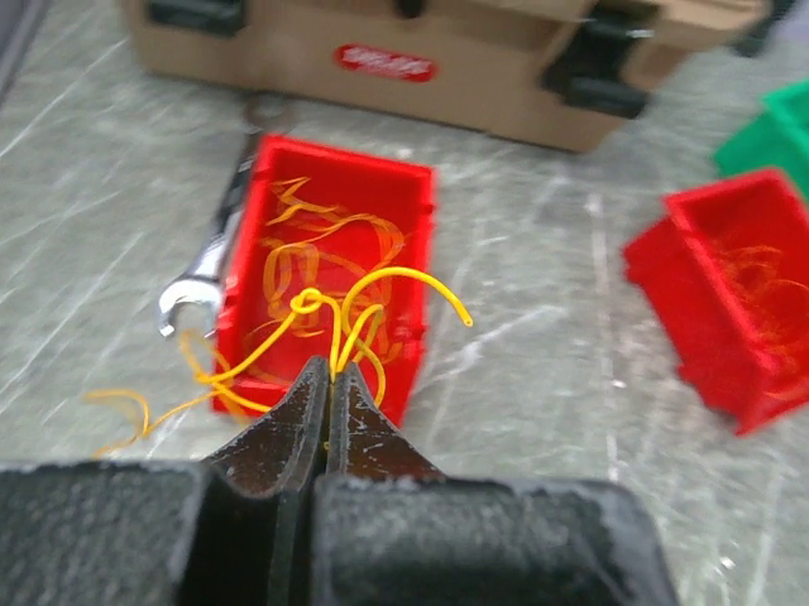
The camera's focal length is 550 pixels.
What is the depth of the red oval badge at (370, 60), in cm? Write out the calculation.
Physical size ≈ 7.9 cm
Endpoints: (335, 53), (436, 73)
Size in the image = √((436 − 335)² + (73 − 53)²) = 103 px
Depth = focal length × physical size / size in the image = 550 × 7.9 / 103 = 42.2 cm
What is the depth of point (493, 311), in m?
0.431
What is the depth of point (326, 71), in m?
0.434
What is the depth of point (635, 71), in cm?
38.9
